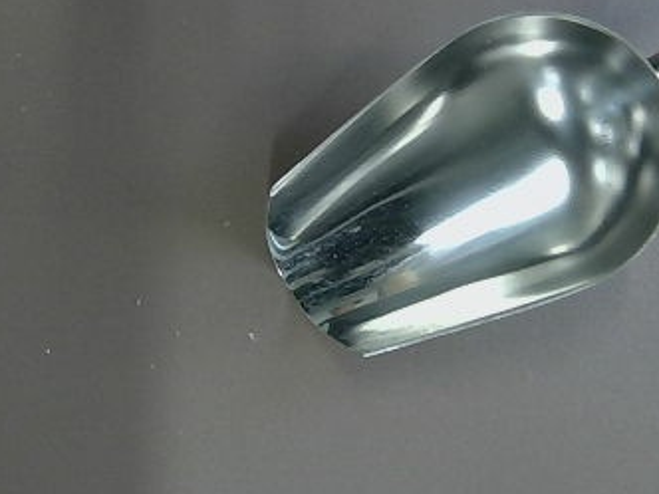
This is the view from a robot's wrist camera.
From the camera's point of view, is point x=350, y=483 more than 20 centimetres away? (Y/N)
Y

What is the true 3D distance from point x=253, y=219 to point x=286, y=219? Answer in centimeters.
Measured point to point, point x=253, y=219 and point x=286, y=219 are 2.0 centimetres apart.

How far from point x=465, y=157 is point x=314, y=431? Answer in centimeters.
From point x=314, y=431 to point x=465, y=157 it is 11.8 centimetres.

